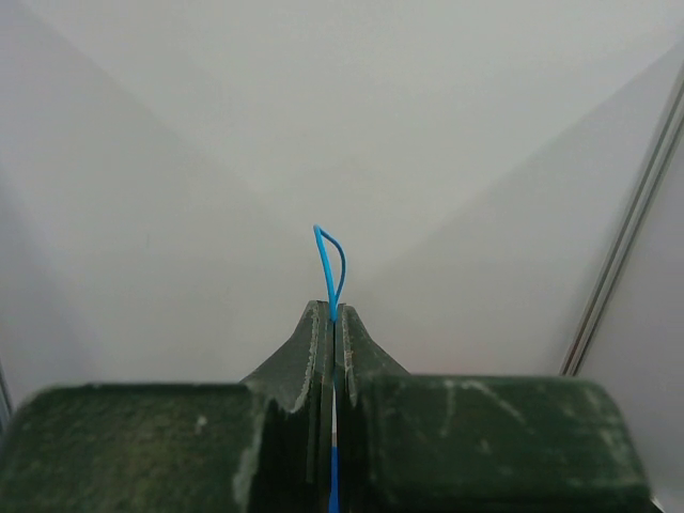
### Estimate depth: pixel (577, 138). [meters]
The depth is 0.776 m.

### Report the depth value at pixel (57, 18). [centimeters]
It's roughly 54.1 cm from the lens.

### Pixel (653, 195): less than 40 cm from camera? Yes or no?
no

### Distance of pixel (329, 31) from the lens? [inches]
24.2 in, roughly.

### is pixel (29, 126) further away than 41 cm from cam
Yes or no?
yes

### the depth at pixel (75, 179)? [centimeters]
That's 62.2 cm.

